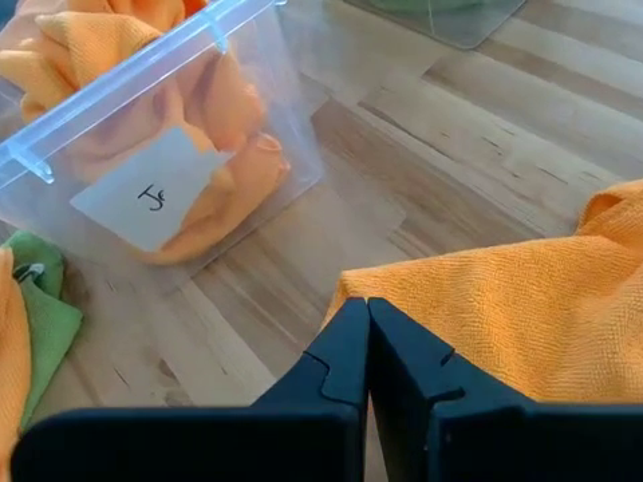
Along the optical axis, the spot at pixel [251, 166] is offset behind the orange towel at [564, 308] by 4.6 centimeters.
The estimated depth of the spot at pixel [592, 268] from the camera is 21.4 centimeters.
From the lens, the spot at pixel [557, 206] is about 25.2 centimeters away.
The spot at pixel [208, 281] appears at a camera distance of 29.0 centimeters.
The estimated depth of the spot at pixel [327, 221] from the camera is 28.9 centimeters.
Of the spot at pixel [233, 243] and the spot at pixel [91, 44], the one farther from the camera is the spot at pixel [233, 243].
